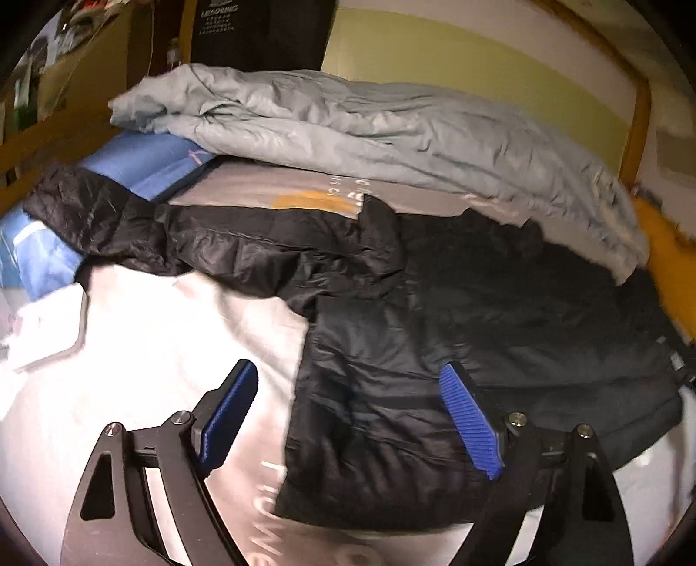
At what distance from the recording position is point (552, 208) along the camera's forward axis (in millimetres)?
608

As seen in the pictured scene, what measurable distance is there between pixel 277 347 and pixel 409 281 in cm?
14.1

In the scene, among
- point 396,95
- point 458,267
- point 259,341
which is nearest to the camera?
point 259,341

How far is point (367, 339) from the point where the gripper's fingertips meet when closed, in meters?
0.068

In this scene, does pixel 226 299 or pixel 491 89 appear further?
pixel 491 89

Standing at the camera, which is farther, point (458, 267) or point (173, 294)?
point (458, 267)

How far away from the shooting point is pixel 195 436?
0.205 feet

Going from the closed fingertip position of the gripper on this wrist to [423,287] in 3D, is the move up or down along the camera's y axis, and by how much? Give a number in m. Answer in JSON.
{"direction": "up", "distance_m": 0.039}

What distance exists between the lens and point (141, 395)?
14.4 cm

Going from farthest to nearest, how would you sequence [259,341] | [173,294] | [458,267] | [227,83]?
[227,83]
[458,267]
[173,294]
[259,341]

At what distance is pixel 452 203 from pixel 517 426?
0.539 meters

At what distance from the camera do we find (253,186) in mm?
455

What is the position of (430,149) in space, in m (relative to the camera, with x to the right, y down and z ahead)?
(0.194, -0.325, 0.534)

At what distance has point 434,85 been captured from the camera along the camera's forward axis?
0.691 meters

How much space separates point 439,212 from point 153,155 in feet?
1.793

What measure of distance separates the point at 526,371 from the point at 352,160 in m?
0.488

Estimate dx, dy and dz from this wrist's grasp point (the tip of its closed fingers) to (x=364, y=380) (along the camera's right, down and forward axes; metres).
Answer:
(0.013, 0.027, 0.047)

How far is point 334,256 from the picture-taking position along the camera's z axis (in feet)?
0.846

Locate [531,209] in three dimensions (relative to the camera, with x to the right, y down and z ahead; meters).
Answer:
(0.513, -0.226, 0.587)

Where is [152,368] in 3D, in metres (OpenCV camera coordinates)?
(-0.151, 0.060, 0.162)

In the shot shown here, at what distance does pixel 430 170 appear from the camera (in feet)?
1.755

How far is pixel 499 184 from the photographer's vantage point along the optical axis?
56.7cm

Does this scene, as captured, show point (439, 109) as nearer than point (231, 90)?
No

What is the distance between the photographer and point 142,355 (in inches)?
6.65

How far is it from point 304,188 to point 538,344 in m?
0.435

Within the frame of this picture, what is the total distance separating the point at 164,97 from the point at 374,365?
1.932 feet

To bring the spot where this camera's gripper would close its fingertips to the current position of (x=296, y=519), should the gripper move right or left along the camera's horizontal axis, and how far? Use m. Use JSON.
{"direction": "left", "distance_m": 0.026}
